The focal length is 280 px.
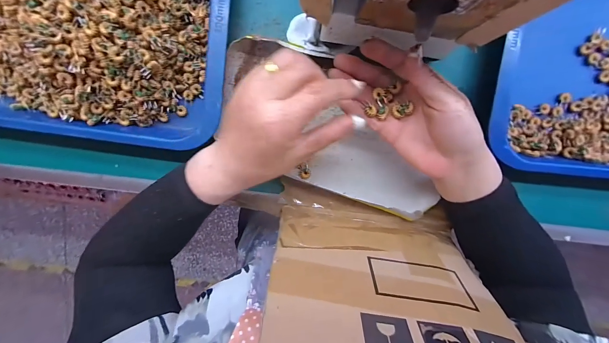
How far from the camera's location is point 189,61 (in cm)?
31.8

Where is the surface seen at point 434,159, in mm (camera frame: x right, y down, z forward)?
(126, -11, 269)

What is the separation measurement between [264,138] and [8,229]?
59.40 inches

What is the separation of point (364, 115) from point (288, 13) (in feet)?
0.530

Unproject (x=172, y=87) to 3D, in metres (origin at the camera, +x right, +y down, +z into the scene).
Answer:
(-0.152, -0.097, 0.321)

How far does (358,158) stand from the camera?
0.341 meters

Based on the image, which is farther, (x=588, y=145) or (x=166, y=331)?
(x=588, y=145)

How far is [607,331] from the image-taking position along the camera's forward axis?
137.8 centimetres

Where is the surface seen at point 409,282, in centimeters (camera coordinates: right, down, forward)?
(9.8, 10.4, 25.9)

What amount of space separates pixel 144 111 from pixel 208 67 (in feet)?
0.310

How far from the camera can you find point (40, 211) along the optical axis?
1.116 metres

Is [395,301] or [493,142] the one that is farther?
[493,142]

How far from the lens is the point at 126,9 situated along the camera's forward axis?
0.880 ft

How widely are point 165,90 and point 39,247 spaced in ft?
4.695

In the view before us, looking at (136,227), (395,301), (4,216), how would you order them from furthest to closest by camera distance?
(4,216), (136,227), (395,301)

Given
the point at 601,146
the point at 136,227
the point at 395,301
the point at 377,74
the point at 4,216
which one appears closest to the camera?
the point at 395,301

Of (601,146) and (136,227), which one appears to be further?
(601,146)

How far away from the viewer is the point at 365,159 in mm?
341

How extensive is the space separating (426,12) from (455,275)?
243 millimetres

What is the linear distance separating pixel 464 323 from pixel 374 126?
188mm

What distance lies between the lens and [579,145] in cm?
31.9

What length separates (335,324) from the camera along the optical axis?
21.0cm

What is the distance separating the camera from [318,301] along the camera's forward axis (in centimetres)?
22.9
